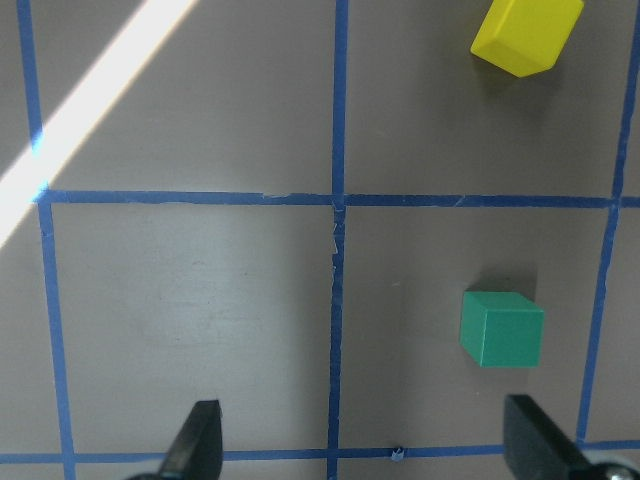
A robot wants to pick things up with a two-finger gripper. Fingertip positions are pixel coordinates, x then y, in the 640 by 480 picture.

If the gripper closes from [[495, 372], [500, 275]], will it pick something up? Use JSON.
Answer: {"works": true}

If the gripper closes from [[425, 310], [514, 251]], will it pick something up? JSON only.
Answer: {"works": false, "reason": "slips"}

